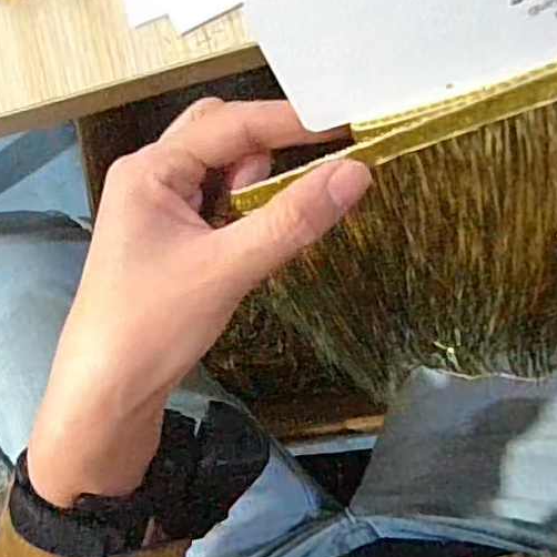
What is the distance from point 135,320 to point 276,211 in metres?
0.060

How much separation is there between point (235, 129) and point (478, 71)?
0.261 ft

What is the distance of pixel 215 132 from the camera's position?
0.762 ft

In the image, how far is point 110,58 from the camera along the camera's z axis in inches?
12.05

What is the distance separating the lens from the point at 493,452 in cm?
46.0

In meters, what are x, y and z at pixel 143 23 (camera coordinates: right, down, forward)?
(-0.066, -0.122, 0.306)

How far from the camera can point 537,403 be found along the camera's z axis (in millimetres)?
463

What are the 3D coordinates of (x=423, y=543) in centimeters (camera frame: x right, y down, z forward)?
(8.7, 16.6, 41.5)

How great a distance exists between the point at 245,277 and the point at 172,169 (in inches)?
1.85

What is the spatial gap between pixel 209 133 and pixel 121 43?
0.109m

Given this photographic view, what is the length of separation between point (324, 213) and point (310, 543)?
0.974 ft

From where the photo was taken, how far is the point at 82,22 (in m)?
0.308

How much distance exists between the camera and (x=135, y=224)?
221 millimetres

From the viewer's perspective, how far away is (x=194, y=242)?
0.720ft

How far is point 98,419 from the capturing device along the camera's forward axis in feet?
0.718

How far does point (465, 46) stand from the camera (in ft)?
0.676

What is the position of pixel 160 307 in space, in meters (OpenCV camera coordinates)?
(-0.041, 0.010, 0.214)

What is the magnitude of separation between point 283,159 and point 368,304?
0.293 meters
